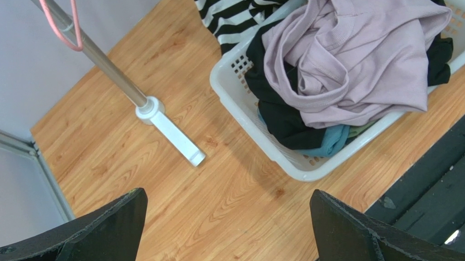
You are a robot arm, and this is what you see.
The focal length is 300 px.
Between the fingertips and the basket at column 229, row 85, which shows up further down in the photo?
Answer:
the fingertips
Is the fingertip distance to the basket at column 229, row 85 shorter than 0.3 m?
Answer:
no
